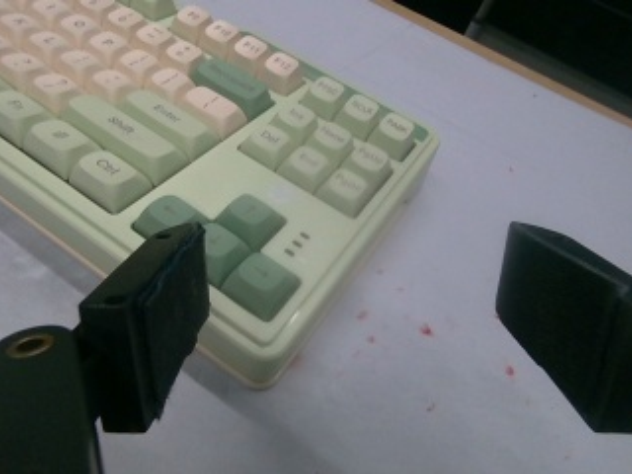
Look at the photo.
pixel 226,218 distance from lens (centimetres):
15
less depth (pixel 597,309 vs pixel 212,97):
pixel 597,309
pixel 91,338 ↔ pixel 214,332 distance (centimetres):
7
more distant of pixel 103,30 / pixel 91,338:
pixel 103,30
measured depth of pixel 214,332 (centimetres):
13
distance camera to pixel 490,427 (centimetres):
16
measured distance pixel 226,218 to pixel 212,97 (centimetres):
7
